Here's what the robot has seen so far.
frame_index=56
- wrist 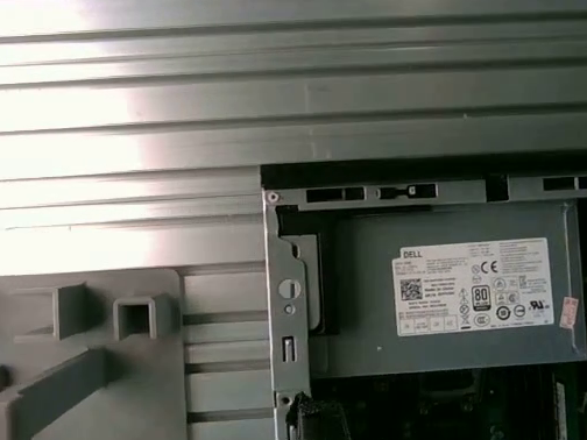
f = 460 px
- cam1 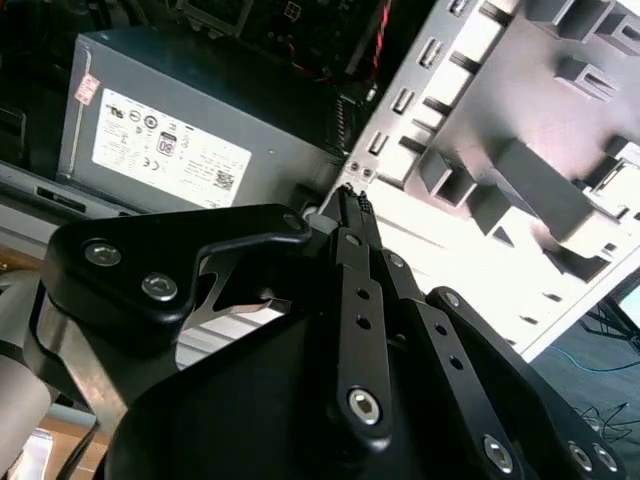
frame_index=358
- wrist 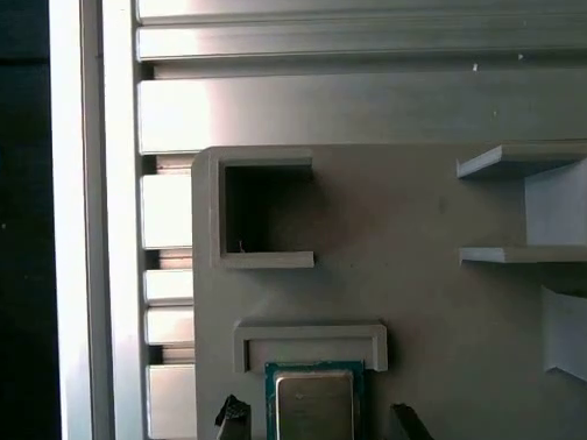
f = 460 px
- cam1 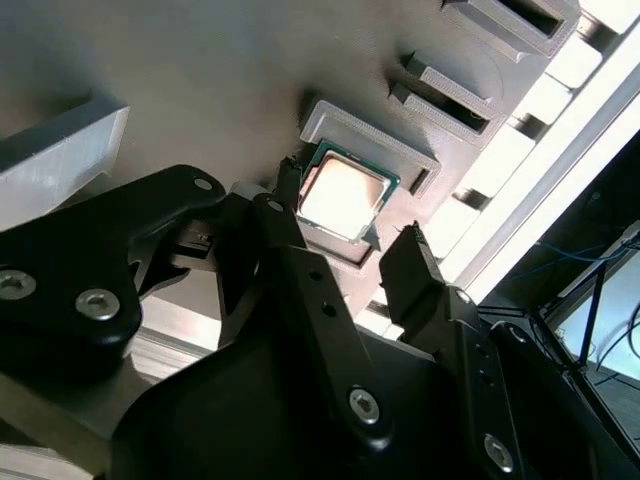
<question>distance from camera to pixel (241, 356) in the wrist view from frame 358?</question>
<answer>17.2cm.</answer>
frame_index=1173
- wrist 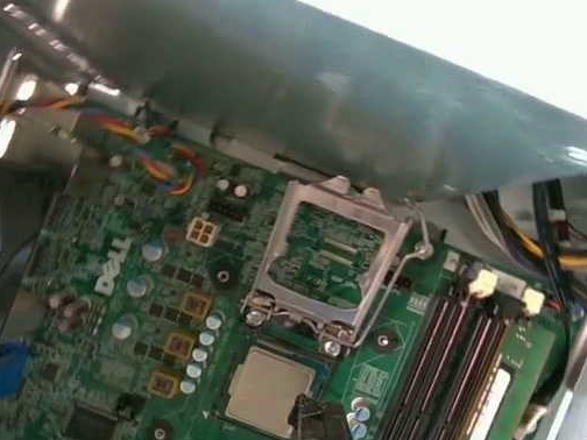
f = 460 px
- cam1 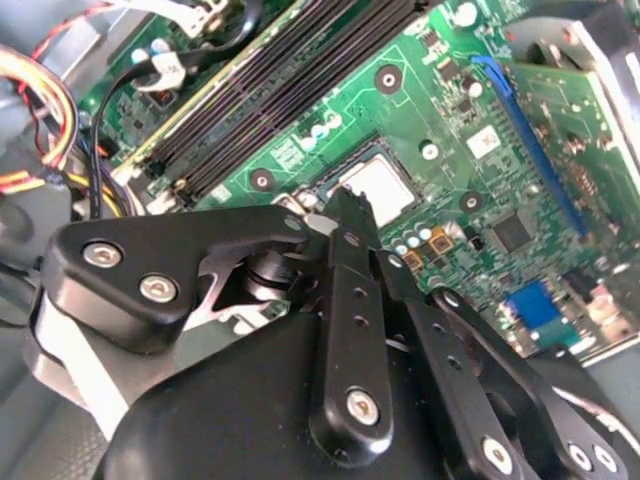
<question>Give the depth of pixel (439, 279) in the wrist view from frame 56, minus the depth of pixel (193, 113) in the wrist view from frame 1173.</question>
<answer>3.6cm.</answer>
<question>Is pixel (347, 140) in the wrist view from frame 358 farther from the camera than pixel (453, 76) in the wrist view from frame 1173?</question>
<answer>Yes.</answer>
